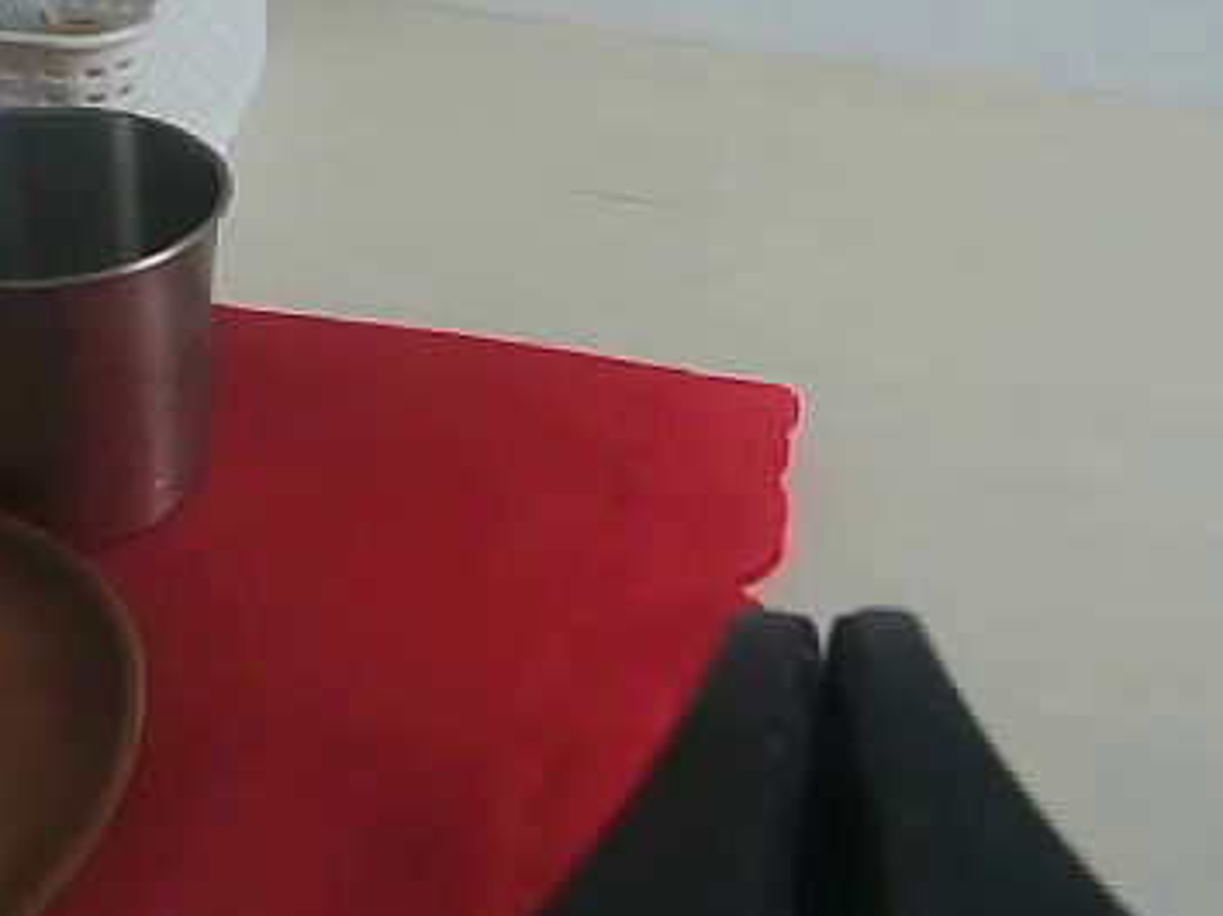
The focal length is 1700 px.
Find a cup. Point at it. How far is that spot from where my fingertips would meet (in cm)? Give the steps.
Where the fingertips would meet: pixel (834, 736), depth ≈ 12.0 cm
Cup: pixel (39, 243), depth ≈ 41.0 cm
Ahead = object depth − fingertip depth = 41.0 − 12.0 = 29.0 cm
Right of the fingertips ≈ -18.6 cm
Down from the fingertips ≈ -3.7 cm
Straight-line distance = √(ahead² + right² + down²) = √(29.0² + (-18.6)² + (-3.7)²) = 34.7 cm
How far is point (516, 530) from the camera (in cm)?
41.0
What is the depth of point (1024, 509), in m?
0.46
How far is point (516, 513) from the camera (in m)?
0.41
